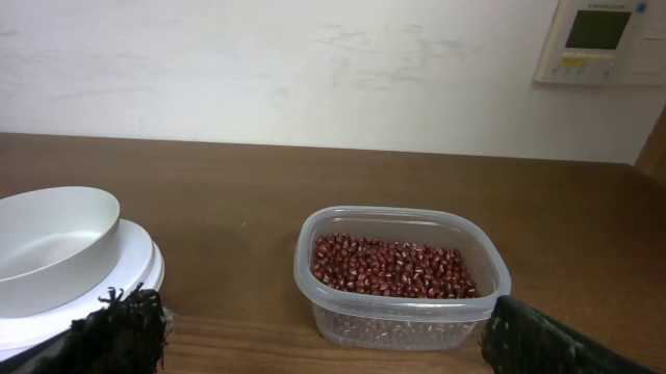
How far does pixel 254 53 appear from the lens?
1.813 ft

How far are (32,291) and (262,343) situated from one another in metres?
0.16

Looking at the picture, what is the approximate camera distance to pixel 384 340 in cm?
25.8

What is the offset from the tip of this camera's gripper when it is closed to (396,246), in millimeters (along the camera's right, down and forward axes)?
(62, 21, 216)

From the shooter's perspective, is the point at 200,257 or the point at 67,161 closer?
the point at 200,257

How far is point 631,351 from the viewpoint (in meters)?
0.28

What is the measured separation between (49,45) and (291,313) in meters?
0.60

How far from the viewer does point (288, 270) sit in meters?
0.35

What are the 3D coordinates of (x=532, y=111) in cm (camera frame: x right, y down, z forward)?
(36.1, -13.4, 59.8)

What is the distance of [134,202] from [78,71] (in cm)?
30.2

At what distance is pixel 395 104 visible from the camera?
0.59 m

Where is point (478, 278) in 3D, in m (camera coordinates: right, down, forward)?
(0.122, 0.076, 0.277)

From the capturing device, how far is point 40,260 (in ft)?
0.94

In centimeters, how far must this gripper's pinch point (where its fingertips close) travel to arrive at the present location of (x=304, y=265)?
15.9

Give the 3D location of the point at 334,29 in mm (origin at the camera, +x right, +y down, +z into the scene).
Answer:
(7, -249, 534)

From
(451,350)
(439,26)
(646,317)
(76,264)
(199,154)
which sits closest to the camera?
(76,264)

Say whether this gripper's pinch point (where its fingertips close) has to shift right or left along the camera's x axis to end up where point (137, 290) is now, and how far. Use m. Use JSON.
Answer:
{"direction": "left", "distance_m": 0.159}

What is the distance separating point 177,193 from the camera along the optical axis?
467 mm

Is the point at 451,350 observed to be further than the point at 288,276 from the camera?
No

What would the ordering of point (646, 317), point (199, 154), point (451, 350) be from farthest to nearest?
point (199, 154) > point (646, 317) > point (451, 350)

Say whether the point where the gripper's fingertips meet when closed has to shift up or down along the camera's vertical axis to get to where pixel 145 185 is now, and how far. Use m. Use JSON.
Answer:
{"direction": "up", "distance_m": 0.036}

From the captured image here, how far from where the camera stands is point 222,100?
0.59 metres

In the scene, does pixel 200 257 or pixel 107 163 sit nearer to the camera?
pixel 200 257

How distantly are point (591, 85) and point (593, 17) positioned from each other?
11.4cm

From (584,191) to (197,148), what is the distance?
654mm

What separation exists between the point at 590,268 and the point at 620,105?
1.288ft

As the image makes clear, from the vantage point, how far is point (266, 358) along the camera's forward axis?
26.2 centimetres
